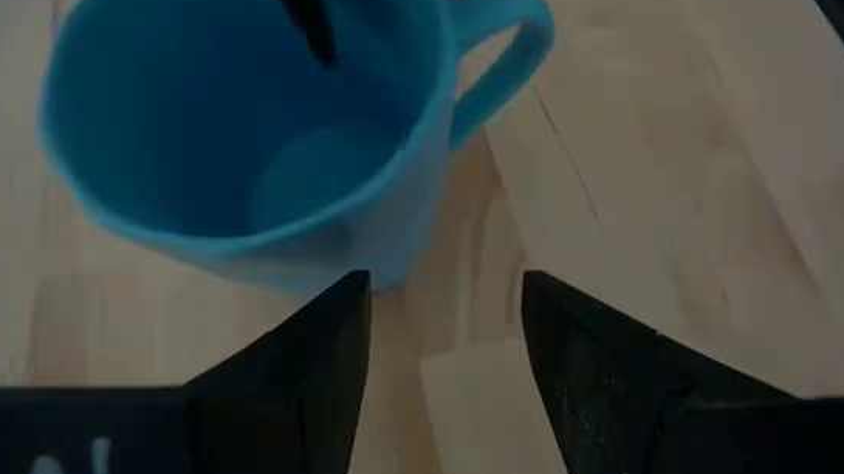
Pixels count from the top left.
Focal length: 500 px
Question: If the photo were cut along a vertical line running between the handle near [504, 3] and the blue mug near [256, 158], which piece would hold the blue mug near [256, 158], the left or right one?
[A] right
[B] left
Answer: B

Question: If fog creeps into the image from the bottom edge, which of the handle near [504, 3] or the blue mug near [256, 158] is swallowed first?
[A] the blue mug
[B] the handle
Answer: A

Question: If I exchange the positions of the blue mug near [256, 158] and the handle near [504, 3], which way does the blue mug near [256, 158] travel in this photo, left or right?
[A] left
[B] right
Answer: B

